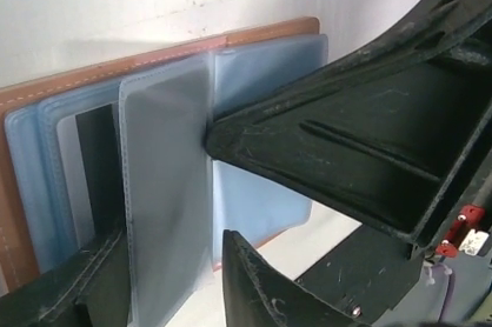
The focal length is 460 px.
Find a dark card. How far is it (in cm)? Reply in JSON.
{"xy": [97, 174], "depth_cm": 14.2}
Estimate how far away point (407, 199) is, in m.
0.163
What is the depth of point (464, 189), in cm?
14.6
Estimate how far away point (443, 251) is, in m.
0.157
